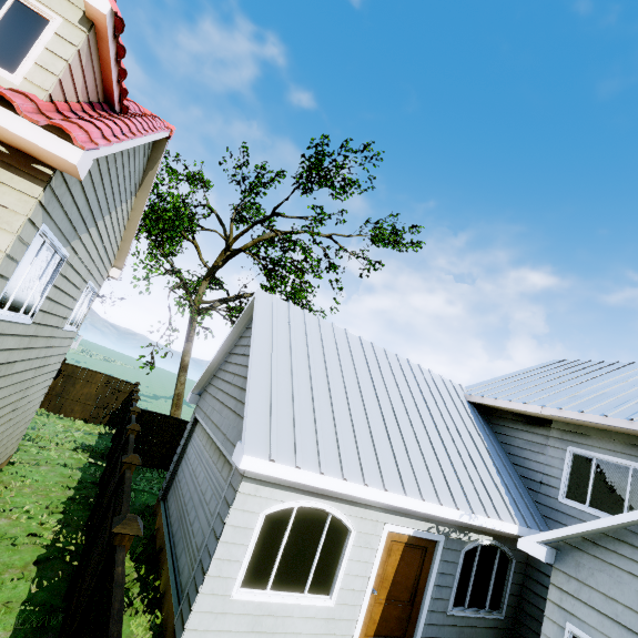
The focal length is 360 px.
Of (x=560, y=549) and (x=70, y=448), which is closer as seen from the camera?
(x=560, y=549)

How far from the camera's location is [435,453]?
818cm

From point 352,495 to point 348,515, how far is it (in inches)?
14.4

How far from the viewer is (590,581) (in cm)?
532

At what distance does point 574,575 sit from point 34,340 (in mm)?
10532

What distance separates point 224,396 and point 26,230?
5.39 m

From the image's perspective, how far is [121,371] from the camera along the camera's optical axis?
51.6 metres

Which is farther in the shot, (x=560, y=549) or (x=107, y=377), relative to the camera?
(x=107, y=377)

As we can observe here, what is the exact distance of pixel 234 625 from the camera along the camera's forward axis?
559 cm

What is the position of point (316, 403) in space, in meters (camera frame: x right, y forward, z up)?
(-0.03, 7.08, -1.69)

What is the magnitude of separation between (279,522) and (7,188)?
611 cm

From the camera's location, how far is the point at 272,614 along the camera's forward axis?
585cm

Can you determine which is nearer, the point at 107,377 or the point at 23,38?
the point at 23,38

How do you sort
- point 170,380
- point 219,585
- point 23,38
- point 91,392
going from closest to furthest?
point 23,38 → point 219,585 → point 91,392 → point 170,380

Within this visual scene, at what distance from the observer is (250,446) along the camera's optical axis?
5.51 metres

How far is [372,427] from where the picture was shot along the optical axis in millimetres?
7510

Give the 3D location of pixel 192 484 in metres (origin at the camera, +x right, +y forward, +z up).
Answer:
(-2.99, 8.50, -3.94)

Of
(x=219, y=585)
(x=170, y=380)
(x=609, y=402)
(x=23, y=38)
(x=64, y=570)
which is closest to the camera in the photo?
(x=23, y=38)

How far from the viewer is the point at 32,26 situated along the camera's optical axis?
465 cm

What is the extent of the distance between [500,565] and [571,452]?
3351 mm

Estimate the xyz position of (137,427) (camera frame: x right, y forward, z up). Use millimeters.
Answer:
(-4566, 9083, -2750)

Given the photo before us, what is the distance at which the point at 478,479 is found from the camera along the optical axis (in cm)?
845

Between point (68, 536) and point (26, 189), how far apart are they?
24.2 feet
